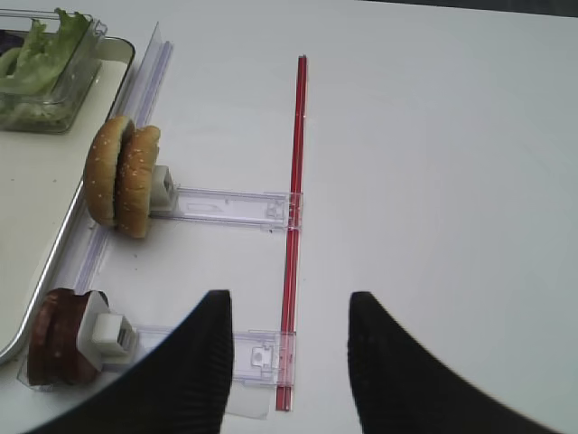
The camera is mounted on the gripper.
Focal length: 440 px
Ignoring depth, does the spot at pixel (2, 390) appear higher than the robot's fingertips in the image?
no
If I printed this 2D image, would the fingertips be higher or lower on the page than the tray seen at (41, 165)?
lower
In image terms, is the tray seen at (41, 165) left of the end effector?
yes
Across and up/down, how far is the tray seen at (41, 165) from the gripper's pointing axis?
232 millimeters left / 45 millimeters down
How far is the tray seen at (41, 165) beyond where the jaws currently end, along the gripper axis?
302 millimeters
